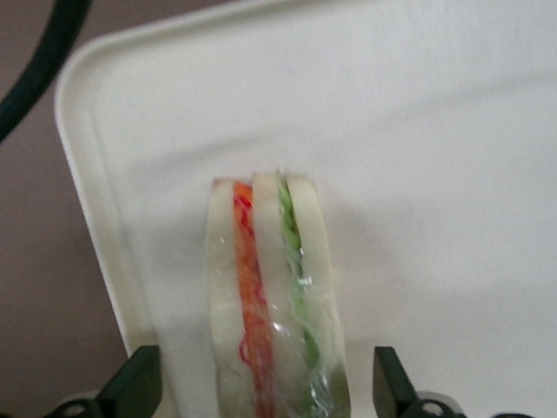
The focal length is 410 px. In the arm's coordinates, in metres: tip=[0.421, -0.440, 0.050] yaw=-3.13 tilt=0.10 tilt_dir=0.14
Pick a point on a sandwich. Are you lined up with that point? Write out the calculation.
Sandwich: pixel (274, 325)
Spot straight below the gripper: (269, 356)
Error right in the picture ≈ 0.005 m
Error up in the picture ≈ 0.021 m
Picture right, in the arm's axes = (cos(yaw), sin(yaw)) = (cos(-3.13), sin(-3.13)) = (-1.000, -0.012)
Picture up, in the arm's axes = (-sin(yaw), cos(yaw)) = (0.012, -1.000)
Move = error right * picture right + error up * picture up = 0.005 * (-1.000, -0.012) + 0.021 * (0.012, -1.000) = (-0.005, -0.021) m
Target = tip + move = (0.421, -0.440) + (-0.005, -0.021) = (0.416, -0.461) m
Length of the move = sqrt((-0.005)^2 + (-0.021)^2) = 0.022 m
Lined up (within 0.02 m)? 0.022 >= 0.02, so no
